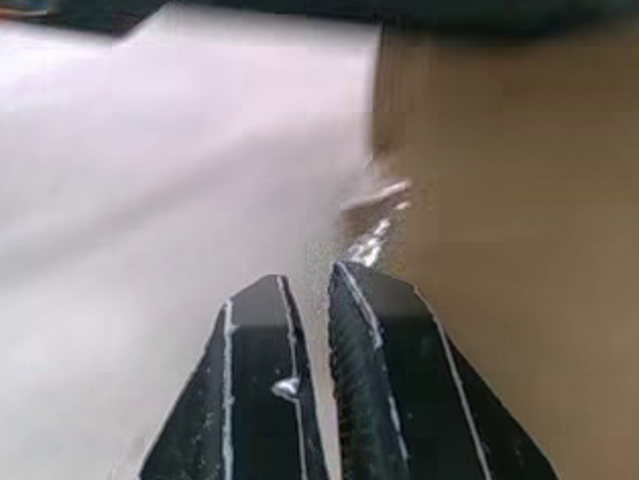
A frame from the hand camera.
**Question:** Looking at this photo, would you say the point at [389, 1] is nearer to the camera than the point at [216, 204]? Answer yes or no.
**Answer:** yes

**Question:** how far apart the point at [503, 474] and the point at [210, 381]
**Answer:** approximately 1.0 inches

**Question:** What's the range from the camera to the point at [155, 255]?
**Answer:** approximately 6.4 inches

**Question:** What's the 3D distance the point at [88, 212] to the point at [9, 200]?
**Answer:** approximately 0.8 inches

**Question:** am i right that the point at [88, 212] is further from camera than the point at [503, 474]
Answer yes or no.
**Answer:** yes

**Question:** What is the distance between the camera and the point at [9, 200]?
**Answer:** approximately 6.9 inches

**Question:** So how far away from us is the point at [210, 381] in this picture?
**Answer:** approximately 2.9 inches

